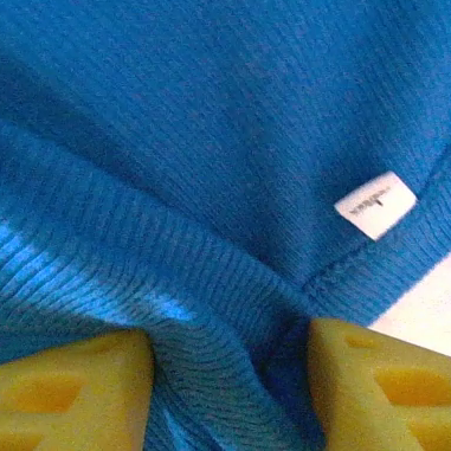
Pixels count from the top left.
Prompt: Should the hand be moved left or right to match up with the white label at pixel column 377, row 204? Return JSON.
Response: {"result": "right"}

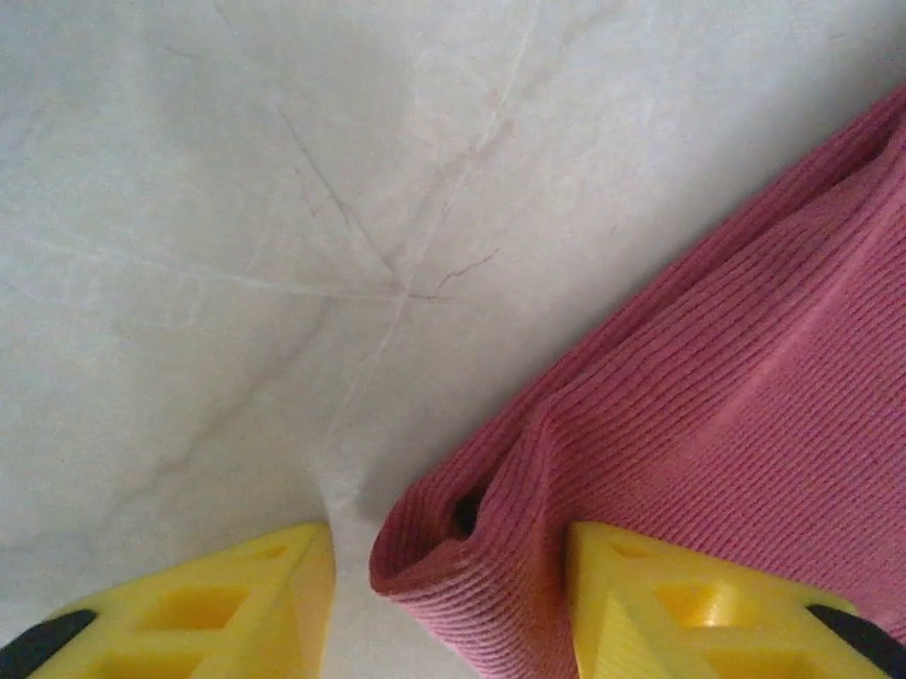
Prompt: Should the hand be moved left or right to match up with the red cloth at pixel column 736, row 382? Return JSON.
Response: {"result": "right"}

